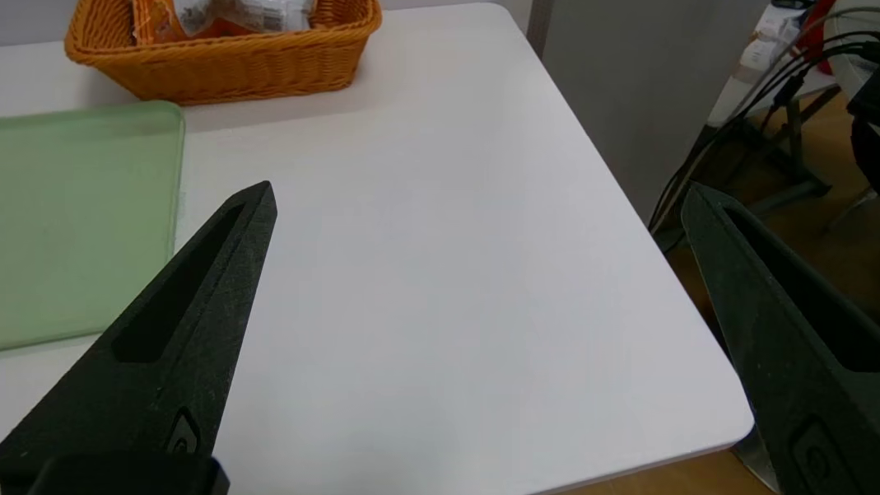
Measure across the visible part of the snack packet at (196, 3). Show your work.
Real size ≈ 19.6 cm
Edges: (132, 3), (312, 3)
Size in the image = 312 - 132 = 180 px
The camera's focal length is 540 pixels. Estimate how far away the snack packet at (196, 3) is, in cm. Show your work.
Depth = focal length × real size / size in the image = 540 × 19.6 / 180 = 58.8 cm
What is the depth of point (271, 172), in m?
0.500
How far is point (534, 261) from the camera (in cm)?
44.4
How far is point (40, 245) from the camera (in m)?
0.434
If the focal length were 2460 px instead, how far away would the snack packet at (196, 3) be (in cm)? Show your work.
Depth = focal length × real size / size in the image = 2460 × 19.6 / 180 = 267.9 cm
